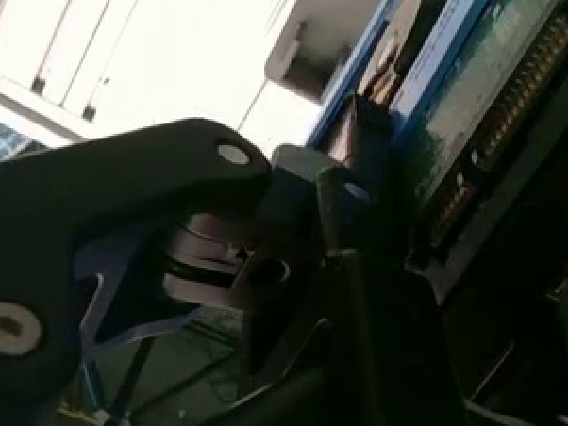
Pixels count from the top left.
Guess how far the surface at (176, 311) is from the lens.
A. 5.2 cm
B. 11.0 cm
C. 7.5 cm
B
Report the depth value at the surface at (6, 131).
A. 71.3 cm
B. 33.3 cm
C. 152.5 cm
C
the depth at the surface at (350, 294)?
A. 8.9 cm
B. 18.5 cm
A
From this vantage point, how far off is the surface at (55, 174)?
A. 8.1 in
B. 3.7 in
B
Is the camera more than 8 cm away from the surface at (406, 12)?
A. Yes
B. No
A
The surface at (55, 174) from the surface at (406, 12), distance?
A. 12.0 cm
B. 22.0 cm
A
